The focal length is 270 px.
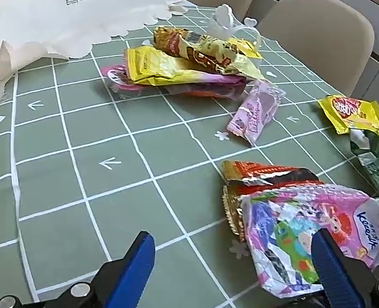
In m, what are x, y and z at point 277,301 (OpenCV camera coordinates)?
(0.051, 0.089, 0.142)

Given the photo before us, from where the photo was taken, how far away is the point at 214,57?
26.8 cm

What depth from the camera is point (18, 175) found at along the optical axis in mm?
167

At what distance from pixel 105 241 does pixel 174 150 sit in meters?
0.093

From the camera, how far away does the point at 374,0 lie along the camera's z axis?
717mm

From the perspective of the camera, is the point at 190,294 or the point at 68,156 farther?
the point at 68,156

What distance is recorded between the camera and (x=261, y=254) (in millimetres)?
135

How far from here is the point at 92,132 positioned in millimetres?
212

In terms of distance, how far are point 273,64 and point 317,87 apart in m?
0.077

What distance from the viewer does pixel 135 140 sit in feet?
0.705

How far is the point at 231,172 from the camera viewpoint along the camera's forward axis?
190 millimetres

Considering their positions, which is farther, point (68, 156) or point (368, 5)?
point (368, 5)

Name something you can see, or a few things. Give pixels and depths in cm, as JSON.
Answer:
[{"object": "crumpled colourful wrapper", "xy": [296, 231], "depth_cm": 14.6}, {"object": "pink sachet", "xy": [257, 109], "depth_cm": 26.3}, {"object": "red-gold wrapper", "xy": [261, 174], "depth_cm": 18.2}, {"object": "green checked tablecloth", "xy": [57, 169], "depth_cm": 17.9}]

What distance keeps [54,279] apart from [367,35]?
0.962m

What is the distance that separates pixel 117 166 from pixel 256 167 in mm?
100

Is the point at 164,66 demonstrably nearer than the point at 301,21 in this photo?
Yes

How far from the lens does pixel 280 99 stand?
308 millimetres

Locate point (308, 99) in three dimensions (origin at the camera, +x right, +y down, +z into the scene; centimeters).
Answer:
(15.6, -7.5, 33.3)
